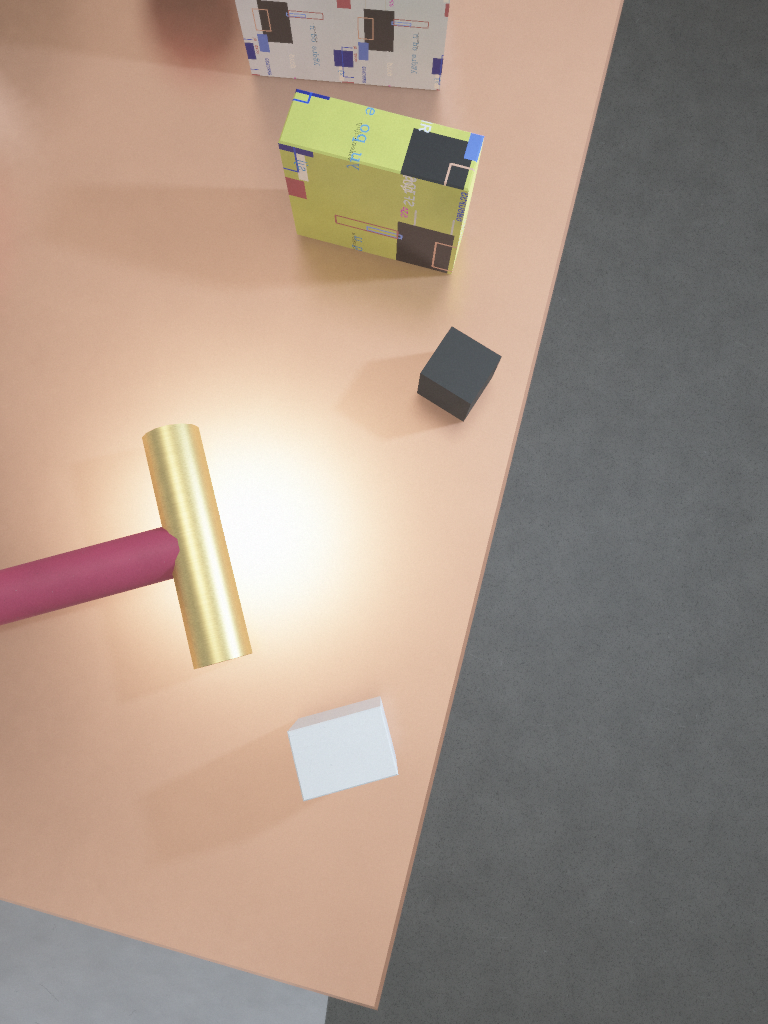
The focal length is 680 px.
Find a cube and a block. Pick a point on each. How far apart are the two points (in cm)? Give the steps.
Cube: pixel (457, 373), depth: about 31.5 cm
Block: pixel (342, 748), depth: about 27.5 cm
Offset in the image plane: about 16.8 cm
Depth offset = 31.5 - 27.5 = 4.0 cm
Distance = sqrt(offset in the image plane^2 + depth offset^2) = sqrt(16.8^2 + 4.0^2) = 17.3 cm
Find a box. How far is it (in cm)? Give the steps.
Position in the image: (378, 179)
Edge pixels: (281, 158), (468, 205)
Span in pixels = sqrt((468 - 281)^2 + (205 - 158)^2) = 193 px
Actual span: about 8.5 cm
Distance from the camera = focal length * actual span / span in pixels = 680 * 8.5 / 193 = 29.9 cm
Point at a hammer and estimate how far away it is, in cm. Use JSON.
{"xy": [151, 557], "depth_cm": 30.2}
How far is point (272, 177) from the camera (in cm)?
36.1
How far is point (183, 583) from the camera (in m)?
0.301
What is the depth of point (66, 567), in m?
0.301
